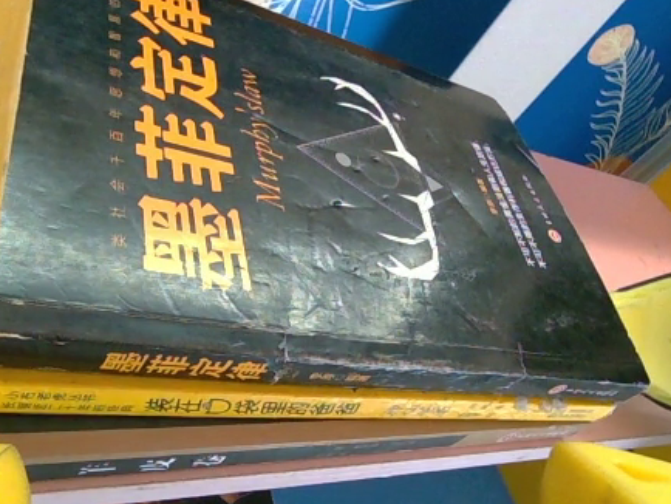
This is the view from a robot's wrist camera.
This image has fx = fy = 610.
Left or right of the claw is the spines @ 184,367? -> The answer is left.
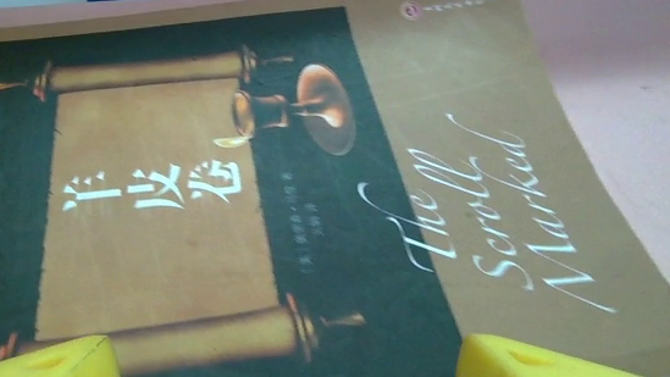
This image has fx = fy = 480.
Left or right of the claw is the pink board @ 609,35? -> The answer is right.
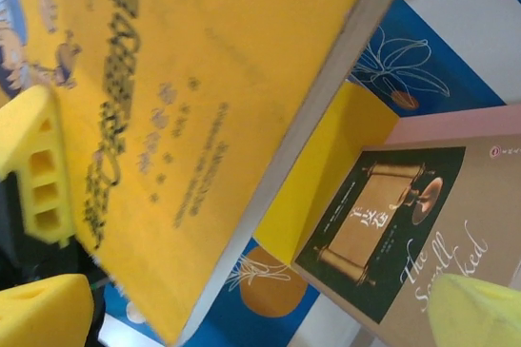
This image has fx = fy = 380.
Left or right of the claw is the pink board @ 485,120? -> The answer is right.
